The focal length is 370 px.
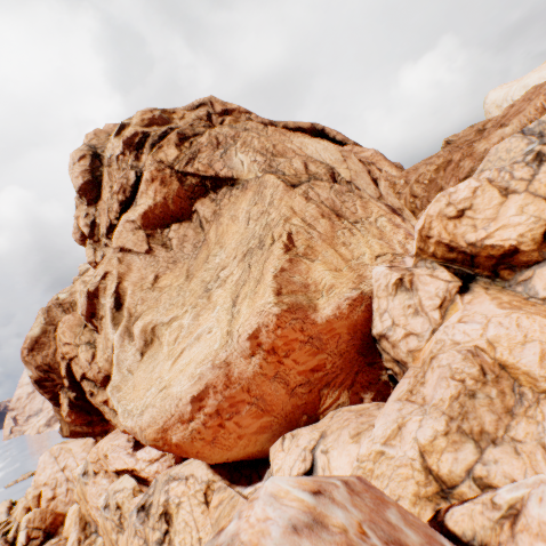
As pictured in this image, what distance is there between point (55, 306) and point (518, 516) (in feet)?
115

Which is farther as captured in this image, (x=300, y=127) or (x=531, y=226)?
(x=300, y=127)

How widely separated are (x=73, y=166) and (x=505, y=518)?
87.8 feet

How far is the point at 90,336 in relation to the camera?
21620 millimetres

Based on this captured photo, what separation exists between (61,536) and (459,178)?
48696 millimetres

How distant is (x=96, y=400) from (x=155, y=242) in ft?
31.6

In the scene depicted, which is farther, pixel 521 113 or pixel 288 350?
pixel 521 113

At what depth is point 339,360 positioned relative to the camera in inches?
618

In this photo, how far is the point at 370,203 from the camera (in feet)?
69.5

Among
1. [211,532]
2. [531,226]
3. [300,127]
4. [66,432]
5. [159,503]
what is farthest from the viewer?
[66,432]

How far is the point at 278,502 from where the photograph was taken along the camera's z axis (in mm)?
4936

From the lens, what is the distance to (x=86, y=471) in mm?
36574

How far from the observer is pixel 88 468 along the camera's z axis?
36.6 metres

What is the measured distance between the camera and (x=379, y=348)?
16.0m

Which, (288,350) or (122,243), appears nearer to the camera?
(288,350)

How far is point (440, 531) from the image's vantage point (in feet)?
22.6

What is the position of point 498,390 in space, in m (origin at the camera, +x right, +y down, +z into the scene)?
(5.67, 2.96, 9.47)

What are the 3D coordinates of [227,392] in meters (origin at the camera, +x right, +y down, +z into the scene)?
(-1.76, 4.56, 13.90)

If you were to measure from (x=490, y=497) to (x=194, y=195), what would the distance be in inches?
776

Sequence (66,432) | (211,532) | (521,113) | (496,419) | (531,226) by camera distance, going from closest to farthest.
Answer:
(496,419) → (531,226) → (211,532) → (521,113) → (66,432)

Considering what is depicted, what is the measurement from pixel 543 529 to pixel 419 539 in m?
1.98

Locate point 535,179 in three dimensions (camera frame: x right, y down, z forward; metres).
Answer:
(9.29, -3.31, 13.39)

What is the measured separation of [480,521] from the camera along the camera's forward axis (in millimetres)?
6362
